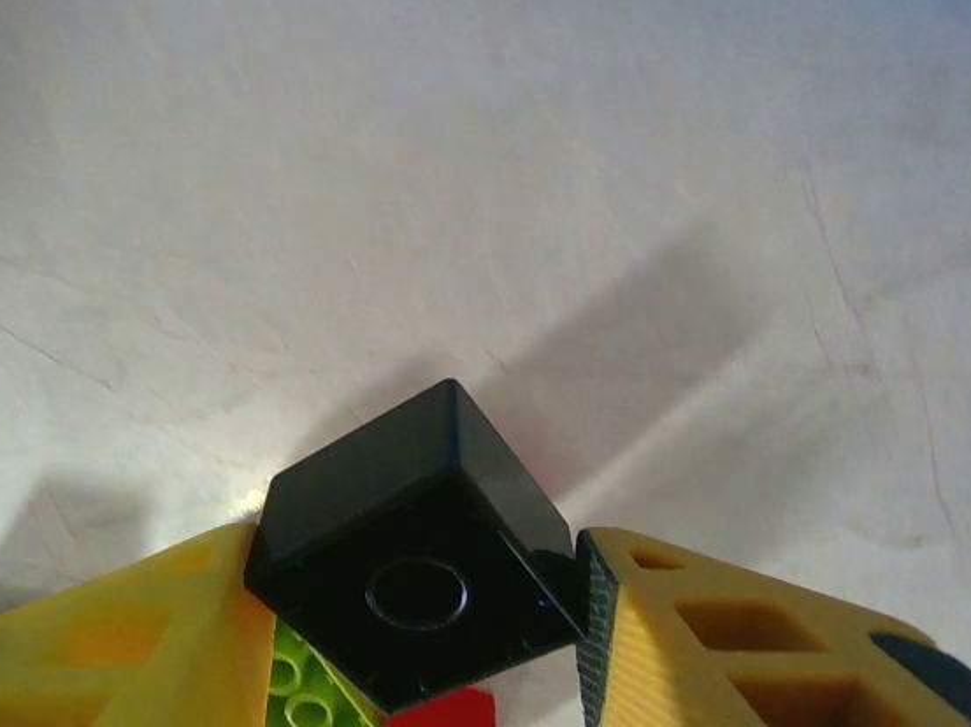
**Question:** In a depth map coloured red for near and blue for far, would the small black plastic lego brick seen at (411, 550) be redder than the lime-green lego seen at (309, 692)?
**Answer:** Yes.

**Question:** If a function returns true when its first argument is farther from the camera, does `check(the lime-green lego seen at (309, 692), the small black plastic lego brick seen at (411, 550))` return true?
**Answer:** Yes.

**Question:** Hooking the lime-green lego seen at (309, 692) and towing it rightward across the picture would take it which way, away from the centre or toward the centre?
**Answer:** Toward the centre.

